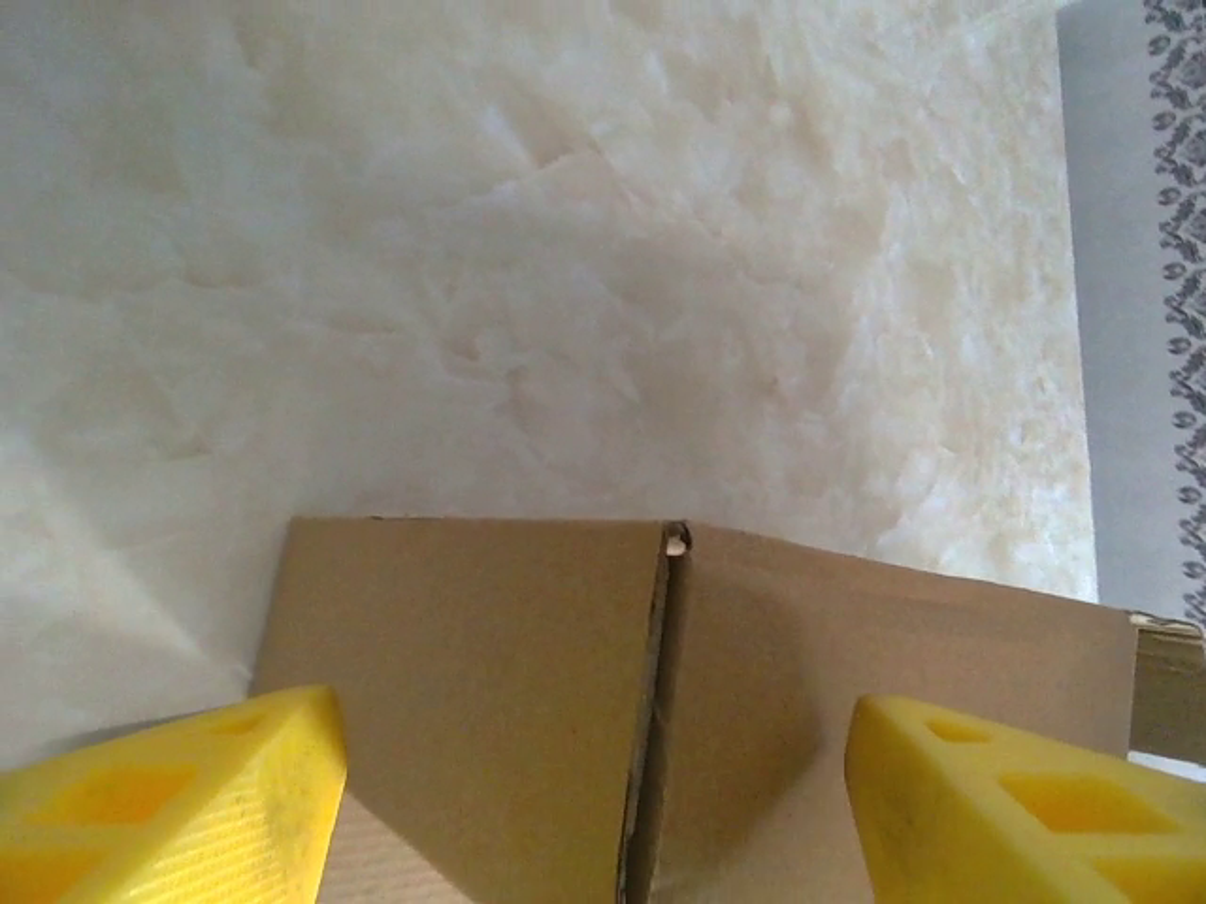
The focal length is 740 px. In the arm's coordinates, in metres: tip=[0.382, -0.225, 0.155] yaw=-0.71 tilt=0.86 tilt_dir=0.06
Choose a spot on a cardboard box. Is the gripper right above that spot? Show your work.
Cardboard box: at (596, 710)
Where the gripper would land: (596, 728)
Error right in the image ≈ -0.002 m
Error up in the image ≈ 0.002 m
Image right, in the arm's axes = (cos(yaw), sin(yaw)) = (cos(-0.71), sin(-0.71)) = (0.758, -0.652)
Image up, in the arm's axes = (-sin(yaw), cos(yaw)) = (0.652, 0.758)
Move = error right * image right + error up * image up = -0.002 * (0.758, -0.652) + 0.002 * (0.652, 0.758) = (0.000, 0.003) m
Target = tip + move = (0.382, -0.225) + (0.000, 0.003) = (0.382, -0.222) m
Length of the move = sqrt(0.000^2 + 0.003^2) = 0.003 m
Lined up (within 0.02 m)? 0.003 < 0.02, so yes
